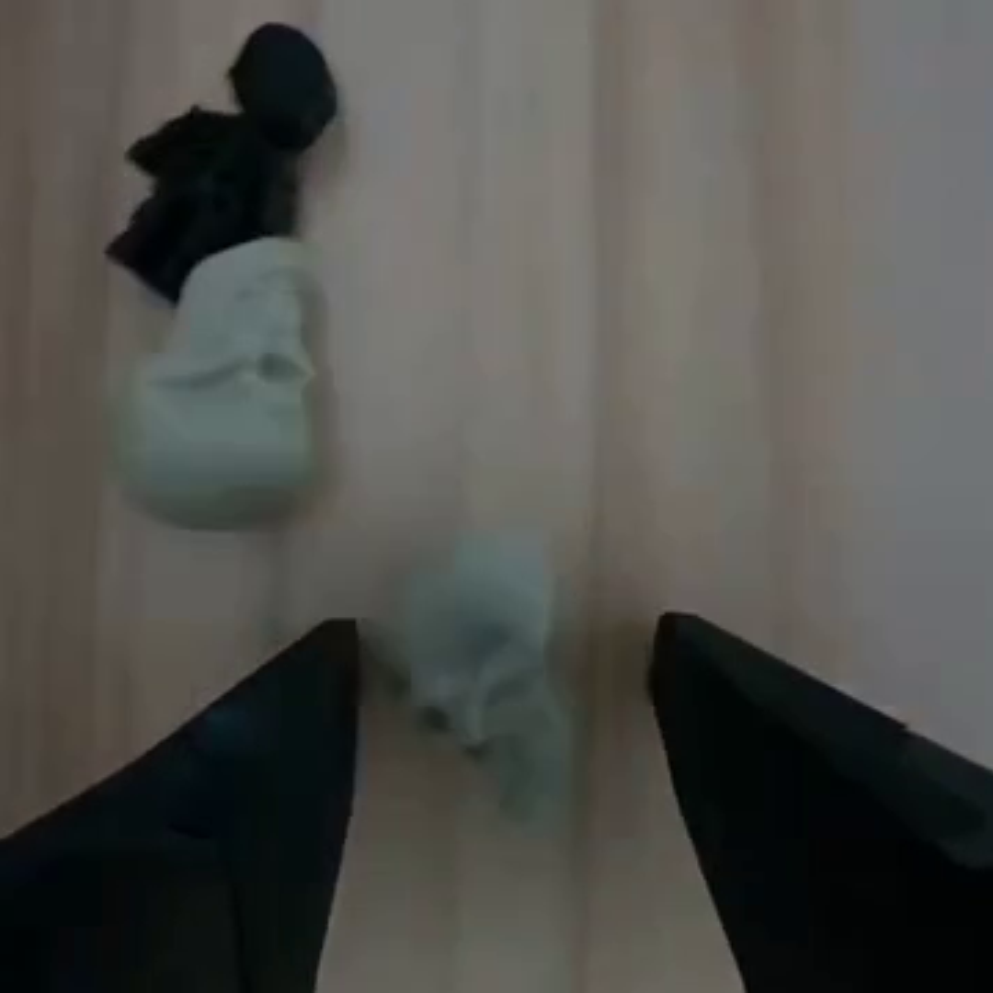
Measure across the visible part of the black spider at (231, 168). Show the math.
True size ≈ 3.3 cm
Endpoints: (127, 266), (329, 78)
Size in the image = √((329 − 127)² + (266 − 78)²) = 276 px
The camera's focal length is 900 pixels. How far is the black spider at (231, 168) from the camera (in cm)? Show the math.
Distance from the camera = focal length × true size / size in the image = 900 × 3.3 / 276 = 10.8 cm
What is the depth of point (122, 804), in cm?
6.2
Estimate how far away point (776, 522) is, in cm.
11.3
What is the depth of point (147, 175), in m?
0.113
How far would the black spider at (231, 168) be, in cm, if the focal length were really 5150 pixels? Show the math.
Distance from the camera = focal length × true size / size in the image = 5150 × 3.3 / 276 = 61.6 cm
